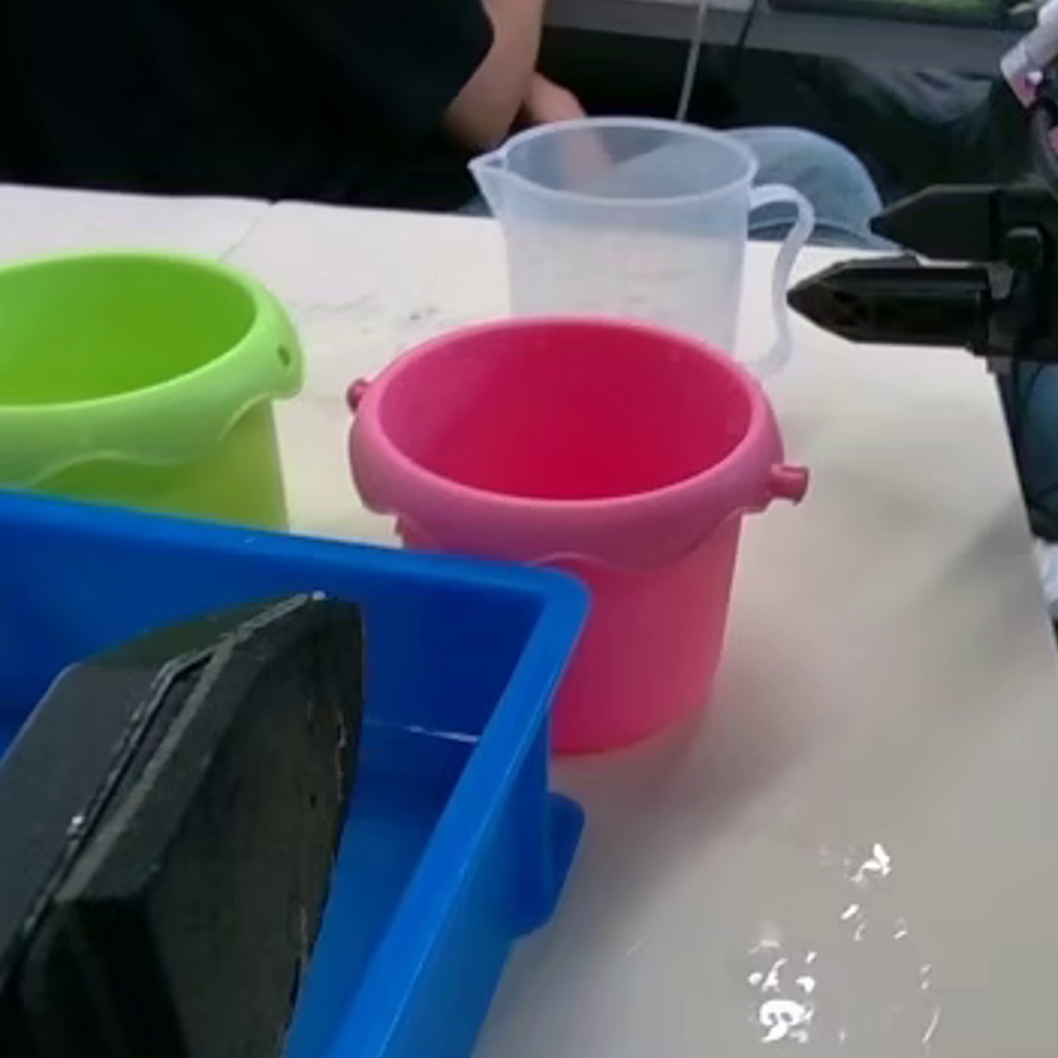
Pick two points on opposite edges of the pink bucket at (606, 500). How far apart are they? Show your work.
True span ~ 12.0 cm
Edges: (473, 329), (721, 648)
Span in the image = sqrt((721 - 473)**2 + (648 - 329)**2) = 404 px
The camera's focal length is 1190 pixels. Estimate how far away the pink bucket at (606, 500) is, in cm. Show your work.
Distance from the camera = focal length * true span / span in the image = 1190 * 12.0 / 404 = 35.3 cm
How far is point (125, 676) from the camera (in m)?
0.07
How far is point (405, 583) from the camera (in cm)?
28.5
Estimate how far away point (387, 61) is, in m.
0.91
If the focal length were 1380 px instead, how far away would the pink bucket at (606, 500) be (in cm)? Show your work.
Distance from the camera = focal length * true span / span in the image = 1380 * 12.0 / 404 = 41.0 cm
